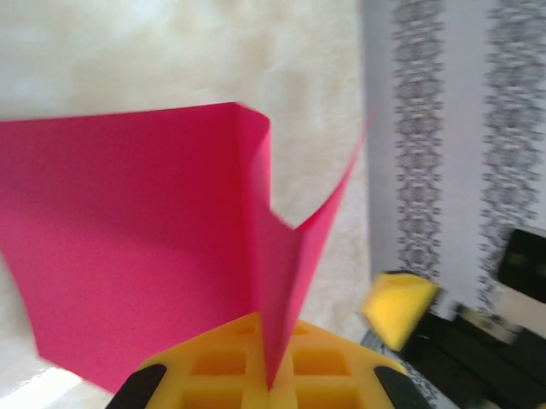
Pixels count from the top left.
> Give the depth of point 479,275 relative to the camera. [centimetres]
Depth: 57.7 cm.
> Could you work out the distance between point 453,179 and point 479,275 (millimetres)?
roughly 176 mm
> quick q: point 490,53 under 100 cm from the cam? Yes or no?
yes
